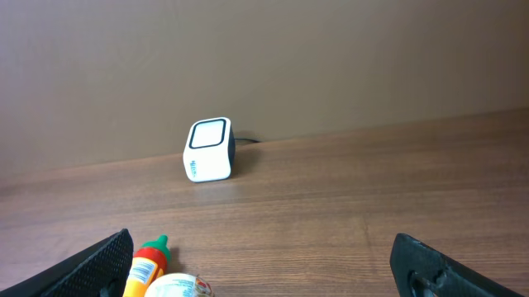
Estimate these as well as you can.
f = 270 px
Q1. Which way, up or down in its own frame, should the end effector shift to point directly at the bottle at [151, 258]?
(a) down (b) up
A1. a

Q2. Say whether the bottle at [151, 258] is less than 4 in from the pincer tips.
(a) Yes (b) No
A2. b

